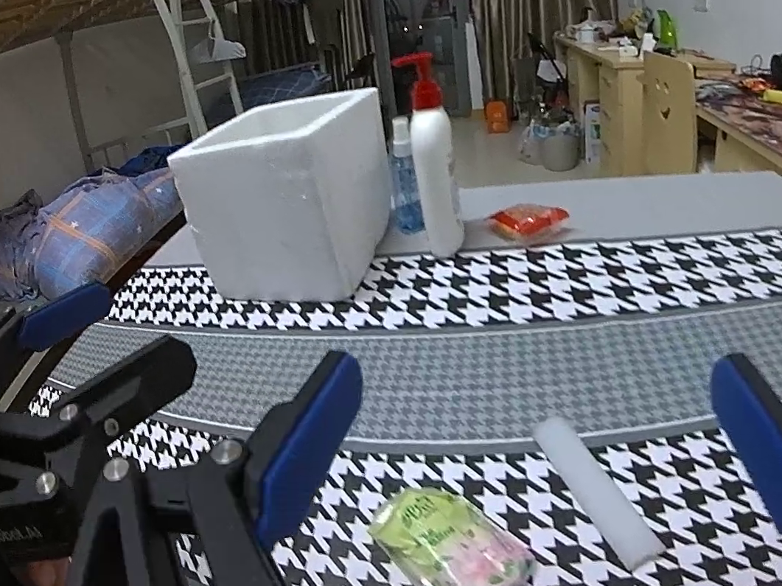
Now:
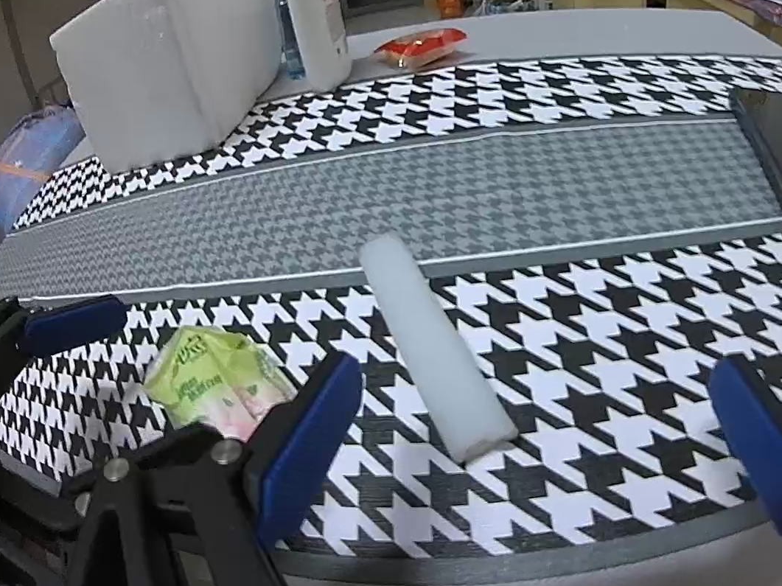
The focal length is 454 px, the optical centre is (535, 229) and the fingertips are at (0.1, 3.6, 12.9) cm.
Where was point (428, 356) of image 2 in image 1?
[601, 504]
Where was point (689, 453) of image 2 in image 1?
[766, 553]
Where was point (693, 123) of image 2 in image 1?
[760, 308]
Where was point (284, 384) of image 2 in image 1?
[492, 527]
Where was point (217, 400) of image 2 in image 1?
[456, 544]
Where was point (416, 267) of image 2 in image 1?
[580, 441]
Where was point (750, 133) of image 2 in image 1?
out of view
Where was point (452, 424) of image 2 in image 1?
[625, 547]
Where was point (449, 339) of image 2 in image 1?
[616, 493]
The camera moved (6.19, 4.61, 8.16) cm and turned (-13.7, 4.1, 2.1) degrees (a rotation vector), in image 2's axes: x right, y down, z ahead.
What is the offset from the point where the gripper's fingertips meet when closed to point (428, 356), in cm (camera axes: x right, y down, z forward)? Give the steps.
Same point in image 1: (601, 504)
Lens distortion: too large to triangulate
Estimated depth ≈ 15.1 cm
Right of the camera ≈ -3.7 cm
Down from the camera ≈ 4.4 cm
Offset = (right, down, depth) - fingertips = (-3.7, 4.4, 15.1) - (0.1, 3.6, 12.9) = (-3.8, 0.8, 2.2) cm
Between the fingers? no
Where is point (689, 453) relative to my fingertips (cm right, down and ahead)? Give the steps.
Same point in image 1: (766, 553)
Lens distortion: too large to triangulate
Estimated depth ≈ 12.9 cm
Right of the camera ≈ 5.1 cm
Down from the camera ≈ 7.3 cm
Offset = (right, down, depth) - fingertips = (5.1, 7.3, 12.9) - (0.1, 3.6, 12.9) = (5.0, 3.7, 0.0) cm
Between the fingers? no
